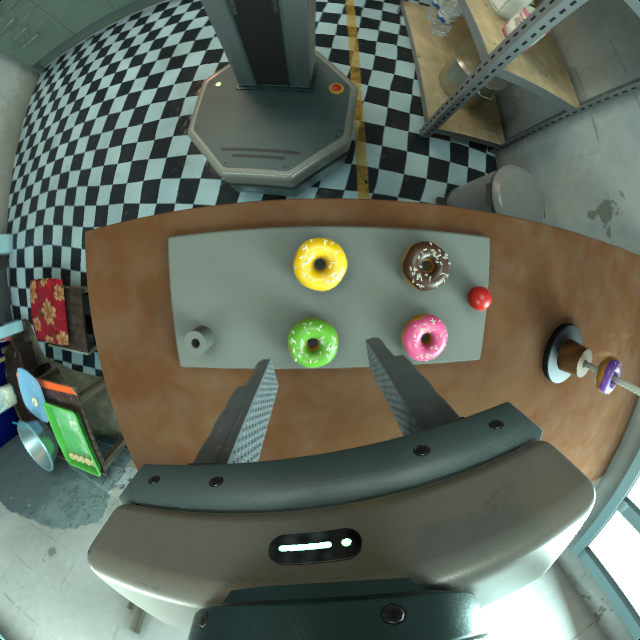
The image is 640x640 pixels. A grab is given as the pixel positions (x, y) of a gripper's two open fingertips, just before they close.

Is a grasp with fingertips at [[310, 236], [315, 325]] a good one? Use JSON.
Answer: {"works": false, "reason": "blocked"}

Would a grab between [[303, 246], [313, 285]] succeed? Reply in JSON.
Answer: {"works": false, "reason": "too_narrow"}

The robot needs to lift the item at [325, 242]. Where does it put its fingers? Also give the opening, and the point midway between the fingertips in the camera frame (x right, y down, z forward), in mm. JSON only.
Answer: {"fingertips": [[300, 295], [340, 232]], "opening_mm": 68, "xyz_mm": [0, -51, 243]}

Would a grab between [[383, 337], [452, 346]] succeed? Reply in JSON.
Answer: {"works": true}

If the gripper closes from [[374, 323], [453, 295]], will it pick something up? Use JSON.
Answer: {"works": false, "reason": "slips"}

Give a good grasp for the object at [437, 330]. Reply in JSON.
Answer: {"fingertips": [[401, 362], [440, 307]]}

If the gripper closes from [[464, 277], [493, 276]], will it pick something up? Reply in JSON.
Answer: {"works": false, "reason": "slips"}

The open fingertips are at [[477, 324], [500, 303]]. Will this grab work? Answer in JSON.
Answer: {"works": false, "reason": "misses"}

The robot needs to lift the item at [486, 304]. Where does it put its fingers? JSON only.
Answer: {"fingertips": [[469, 318], [479, 275]]}

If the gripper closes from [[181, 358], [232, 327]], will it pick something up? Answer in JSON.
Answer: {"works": true}

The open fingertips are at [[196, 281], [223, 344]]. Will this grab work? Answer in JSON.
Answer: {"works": false, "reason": "slips"}

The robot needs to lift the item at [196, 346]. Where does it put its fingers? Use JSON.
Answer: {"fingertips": [[188, 319], [215, 356]]}

